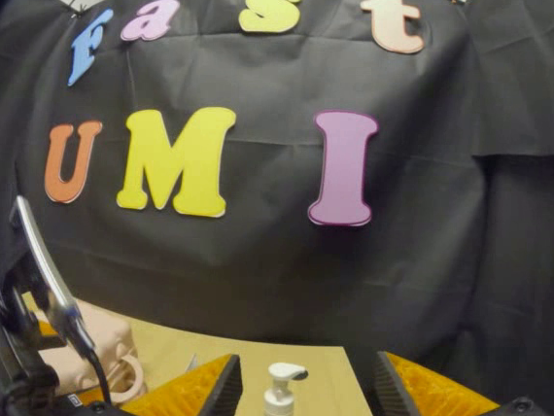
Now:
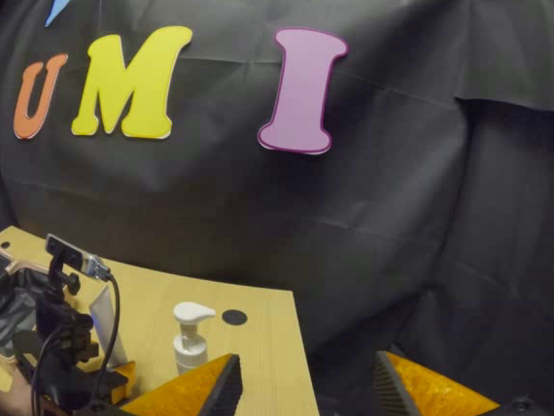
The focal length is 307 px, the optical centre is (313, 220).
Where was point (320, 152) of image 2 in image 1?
[362, 223]
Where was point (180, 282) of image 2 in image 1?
[239, 345]
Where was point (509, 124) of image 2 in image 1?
[520, 171]
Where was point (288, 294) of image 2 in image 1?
[340, 350]
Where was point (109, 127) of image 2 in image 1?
[159, 203]
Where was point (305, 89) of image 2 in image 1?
[346, 169]
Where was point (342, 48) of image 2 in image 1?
[374, 126]
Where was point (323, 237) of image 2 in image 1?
[369, 297]
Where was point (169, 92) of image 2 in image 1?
[220, 173]
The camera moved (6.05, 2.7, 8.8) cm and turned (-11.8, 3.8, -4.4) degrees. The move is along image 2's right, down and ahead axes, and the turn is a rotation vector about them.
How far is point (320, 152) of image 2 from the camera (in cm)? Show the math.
Same point in image 1: (362, 223)
Lens distortion: too large to triangulate
Depth by eye ≈ 64.6 cm
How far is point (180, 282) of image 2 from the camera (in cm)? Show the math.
Same point in image 1: (239, 345)
Lens distortion: too large to triangulate
Depth by eye ≈ 68.3 cm
